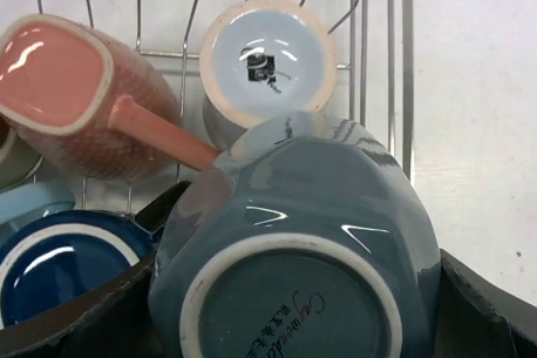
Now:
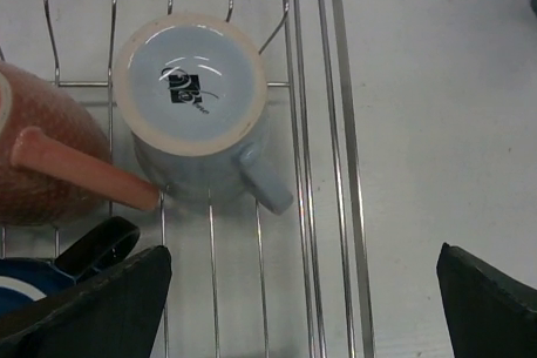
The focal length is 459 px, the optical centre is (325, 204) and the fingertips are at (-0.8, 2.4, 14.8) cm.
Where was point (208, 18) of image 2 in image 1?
[286, 2]
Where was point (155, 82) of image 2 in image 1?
[235, 61]
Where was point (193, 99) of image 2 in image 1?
[268, 78]
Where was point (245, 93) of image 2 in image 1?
[317, 77]
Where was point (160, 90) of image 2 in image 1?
[239, 69]
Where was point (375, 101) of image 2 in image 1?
[432, 88]
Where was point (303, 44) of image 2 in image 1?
[368, 28]
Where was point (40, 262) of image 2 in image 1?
[122, 217]
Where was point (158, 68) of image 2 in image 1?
[239, 48]
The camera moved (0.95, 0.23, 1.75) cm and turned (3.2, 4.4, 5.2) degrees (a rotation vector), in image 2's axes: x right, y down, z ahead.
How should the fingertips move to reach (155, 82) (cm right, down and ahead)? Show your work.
In image 1: (235, 61)
Lens distortion: small
With the camera's turn undone = (235, 61) rotated by (-3.2, -4.4, -5.2) degrees = (188, 97)
Shift in x = 188 - 155 = 33 px
Pixels from centre = 188 - 325 = -137 px
Depth = (focal length * move right - pixels from centre * move ahead) / shift = (459 * 0.95 - (-137) * 1.75) / 33 = (436.05 - (-239.75)) / 33 = 675.8 / 33 = 20.5 cm
Right of the camera = (x - centre x) * depth / focal length = (155 - 325) * 20.5 / 459 = -7.6 cm
Down from the camera = (y - centre y) * depth / focal length = (82 - 204) * 20.5 / 459 = -5.4 cm
Offset = (right, down, depth) - fingertips = (-7.6, -5.4, 20.5) - (-0.8, 2.4, 14.8) = (-6.8, -7.8, 5.7) cm
Between the fingers? no
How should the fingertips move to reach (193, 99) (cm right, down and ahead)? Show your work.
In image 1: (268, 78)
Lens distortion: small
With the camera's turn undone = (268, 78) rotated by (-3.2, -4.4, -5.2) degrees = (223, 111)
Shift in x = 223 - 193 = 30 px
Pixels from centre = 223 - 325 = -102 px
Depth = (focal length * move right - pixels from centre * move ahead) / shift = (459 * 0.95 - (-102) * 1.75) / 30 = (436.05 - (-178.5)) / 30 = 614.55 / 30 = 20.5 cm
Right of the camera = (x - centre x) * depth / focal length = (193 - 325) * 20.5 / 459 = -5.9 cm
Down from the camera = (y - centre y) * depth / focal length = (99 - 204) * 20.5 / 459 = -4.7 cm
Offset = (right, down, depth) - fingertips = (-5.9, -4.7, 20.5) - (-0.8, 2.4, 14.8) = (-5.1, -7.1, 5.7) cm
Between the fingers? no
